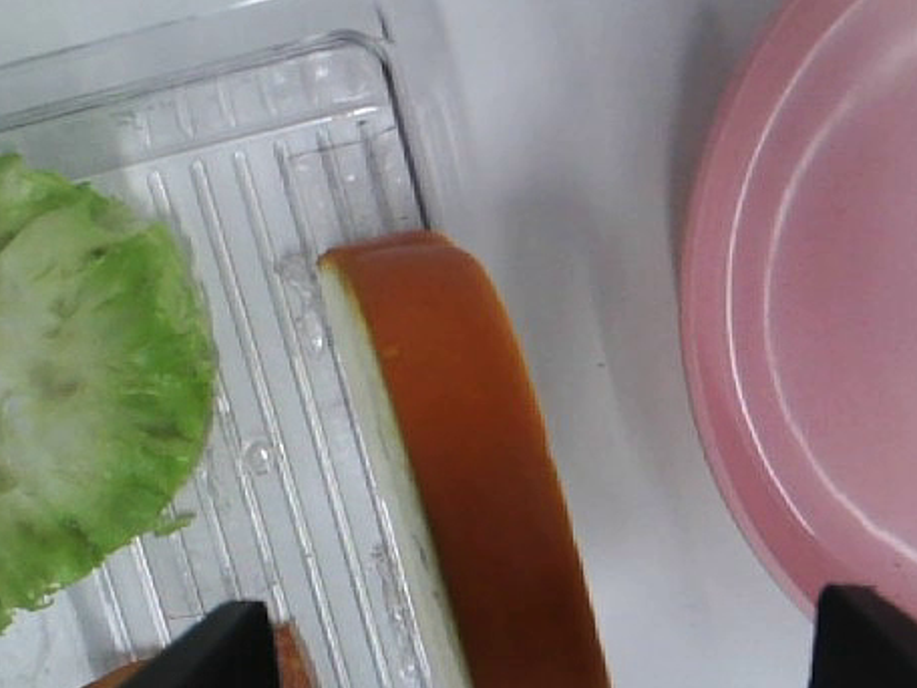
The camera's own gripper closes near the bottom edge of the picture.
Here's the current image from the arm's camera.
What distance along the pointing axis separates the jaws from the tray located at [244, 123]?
16.0 centimeters forward.

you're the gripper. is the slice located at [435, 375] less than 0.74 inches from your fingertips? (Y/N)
N

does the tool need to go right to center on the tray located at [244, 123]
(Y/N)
N

